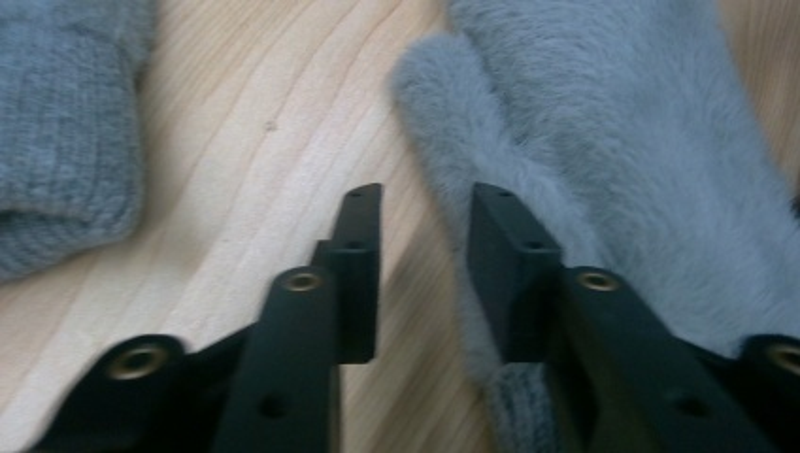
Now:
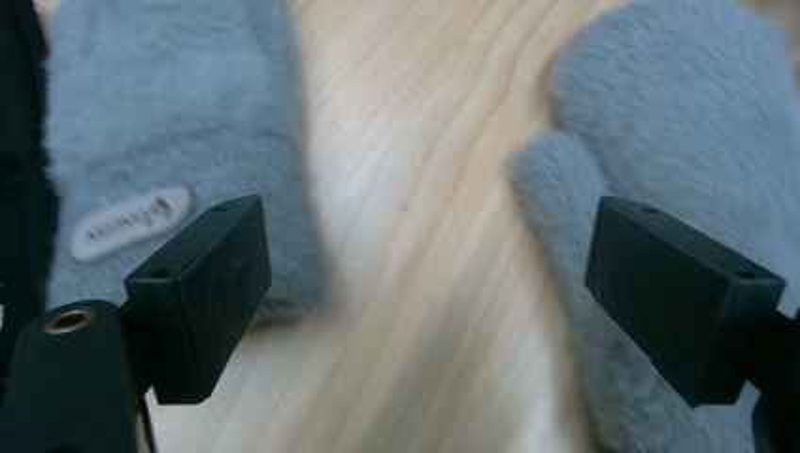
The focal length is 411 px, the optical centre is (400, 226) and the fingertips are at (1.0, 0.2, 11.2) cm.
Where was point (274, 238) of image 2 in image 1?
[46, 139]
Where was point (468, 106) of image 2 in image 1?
[353, 16]
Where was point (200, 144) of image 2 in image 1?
out of view
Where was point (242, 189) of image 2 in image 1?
[12, 83]
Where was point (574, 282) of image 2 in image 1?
[450, 198]
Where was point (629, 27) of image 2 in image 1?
out of view
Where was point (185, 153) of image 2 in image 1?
out of view
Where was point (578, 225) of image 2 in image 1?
[451, 130]
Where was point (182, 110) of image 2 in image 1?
out of view
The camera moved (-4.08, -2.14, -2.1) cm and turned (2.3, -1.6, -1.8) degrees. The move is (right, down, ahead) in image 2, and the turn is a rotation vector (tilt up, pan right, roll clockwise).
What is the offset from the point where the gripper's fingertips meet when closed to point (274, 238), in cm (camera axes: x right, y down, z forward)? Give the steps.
In image 1: (46, 139)
Lens distortion: small
With the camera's turn undone = (46, 139) rotated by (-2.3, 1.6, 1.8) degrees = (71, 147)
Shift in x = 71 - 274 = -203 px
Pixels from centre = 71 - 400 = -329 px
Depth = (focal length × move right - pixels from centre × move ahead) / shift = (411 × (-4.08) - (-329) × (-2.1)) / (-203) = (-1676.88 - 690.9) / (-203) = -2367.78 / (-203) = 11.7 cm
Right of the camera = (x - centre x) × depth / focal length = (274 - 400) × 11.7 / 411 = -3.6 cm
Down from the camera = (y - centre y) × depth / focal length = (238 - 226) × 11.7 / 411 = 0.3 cm
Offset = (right, down, depth) - fingertips = (-3.6, 0.3, 11.7) - (1.0, 0.2, 11.2) = (-4.6, 0.1, 0.5) cm
Between the fingers? maybe
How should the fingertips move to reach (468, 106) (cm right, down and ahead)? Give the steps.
In image 1: (353, 16)
Lens distortion: small
With the camera's turn undone = (353, 16) rotated by (-2.3, 1.6, 1.8) degrees = (372, 36)
Shift in x = 372 - 468 = -96 px
Pixels from centre = 372 - 400 = -28 px
Depth = (focal length × move right - pixels from centre × move ahead) / shift = (411 × (-4.08) - (-28) × (-2.1)) / (-96) = (-1676.88 - 58.8) / (-96) = -1735.68 / (-96) = 18.1 cm
Right of the camera = (x - centre x) × depth / focal length = (468 - 400) × 18.1 / 411 = 3.0 cm
Down from the camera = (y - centre y) × depth / focal length = (106 - 226) × 18.1 / 411 = -5.3 cm
Offset = (right, down, depth) - fingertips = (3.0, -5.3, 18.1) - (1.0, 0.2, 11.2) = (2.0, -5.5, 6.9) cm
Between the fingers? no
